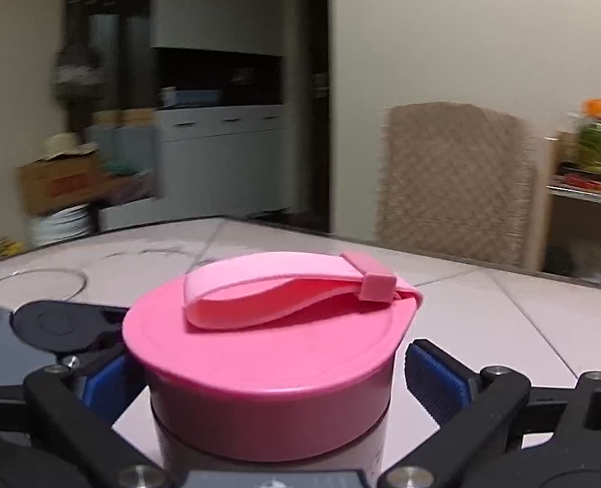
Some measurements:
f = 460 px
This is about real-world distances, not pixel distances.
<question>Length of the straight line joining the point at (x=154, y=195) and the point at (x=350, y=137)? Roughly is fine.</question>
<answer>1.3 m</answer>
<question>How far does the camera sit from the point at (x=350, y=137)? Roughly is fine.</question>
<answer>1.5 m</answer>
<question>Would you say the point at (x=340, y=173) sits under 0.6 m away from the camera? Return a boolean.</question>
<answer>false</answer>
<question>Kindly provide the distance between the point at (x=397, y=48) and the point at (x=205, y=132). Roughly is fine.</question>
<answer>1.5 m</answer>
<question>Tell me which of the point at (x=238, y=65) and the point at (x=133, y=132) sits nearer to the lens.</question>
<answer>the point at (x=133, y=132)</answer>
